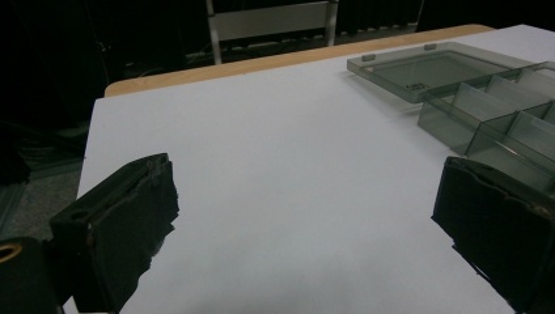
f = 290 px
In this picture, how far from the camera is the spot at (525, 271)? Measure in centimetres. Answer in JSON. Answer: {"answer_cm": 6.9}
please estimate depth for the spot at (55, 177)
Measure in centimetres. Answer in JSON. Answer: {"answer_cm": 116.9}
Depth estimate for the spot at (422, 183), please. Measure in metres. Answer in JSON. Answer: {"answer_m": 0.244}
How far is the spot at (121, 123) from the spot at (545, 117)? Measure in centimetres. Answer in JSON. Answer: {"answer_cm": 44.3}
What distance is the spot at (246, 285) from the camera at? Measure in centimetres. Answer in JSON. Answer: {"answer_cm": 18.0}
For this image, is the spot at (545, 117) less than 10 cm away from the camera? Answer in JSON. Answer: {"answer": false}
